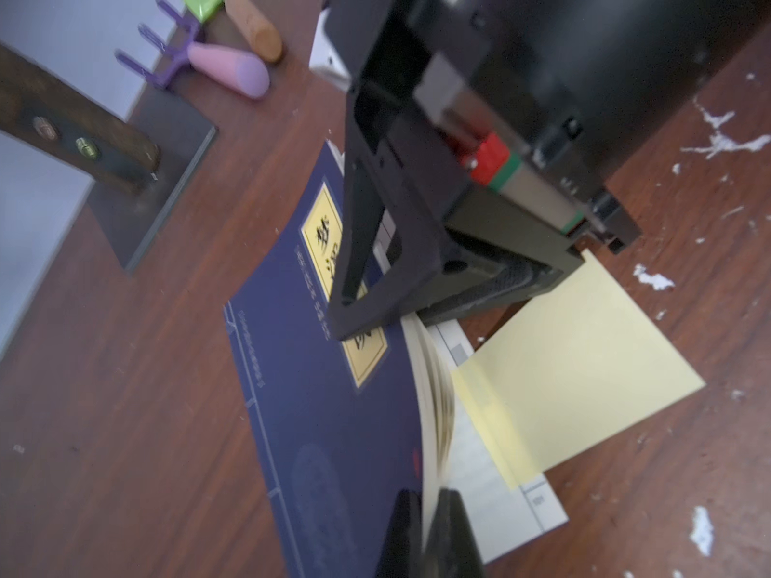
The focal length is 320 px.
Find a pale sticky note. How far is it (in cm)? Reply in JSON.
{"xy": [578, 368], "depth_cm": 13.1}
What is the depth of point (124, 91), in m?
0.371
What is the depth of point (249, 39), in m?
0.249
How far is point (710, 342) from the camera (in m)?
0.117
